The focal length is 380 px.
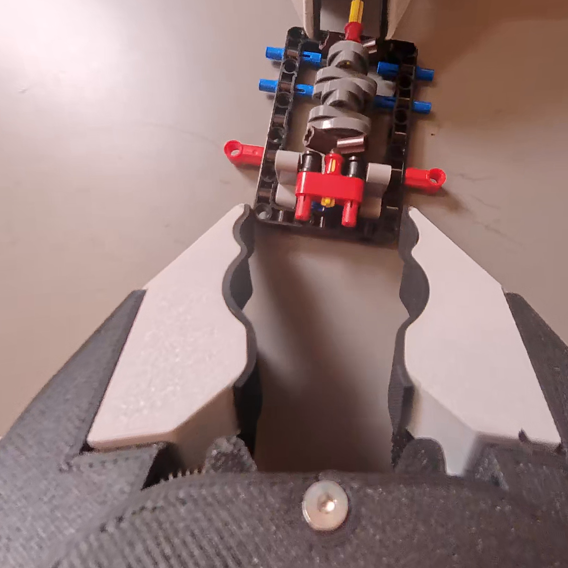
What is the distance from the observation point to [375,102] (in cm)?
14.9

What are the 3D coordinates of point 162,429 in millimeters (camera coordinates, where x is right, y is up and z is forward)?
(-19, -23, 69)

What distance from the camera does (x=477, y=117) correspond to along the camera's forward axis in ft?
0.489

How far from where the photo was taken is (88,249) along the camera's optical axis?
160 millimetres

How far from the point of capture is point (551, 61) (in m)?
0.147

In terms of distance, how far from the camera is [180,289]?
9.6 centimetres

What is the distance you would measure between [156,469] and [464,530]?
0.146 feet

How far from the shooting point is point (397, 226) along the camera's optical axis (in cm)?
14.3

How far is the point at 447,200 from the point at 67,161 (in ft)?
0.518

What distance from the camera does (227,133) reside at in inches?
6.27

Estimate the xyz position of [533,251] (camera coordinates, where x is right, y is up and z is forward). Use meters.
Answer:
(0.102, 0.014, 0.142)

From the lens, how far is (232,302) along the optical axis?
10.1cm

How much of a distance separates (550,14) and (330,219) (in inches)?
5.66

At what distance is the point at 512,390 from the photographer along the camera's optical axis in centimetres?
6.7

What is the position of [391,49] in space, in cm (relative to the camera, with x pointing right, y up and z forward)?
(4.6, 10.1, 14.8)
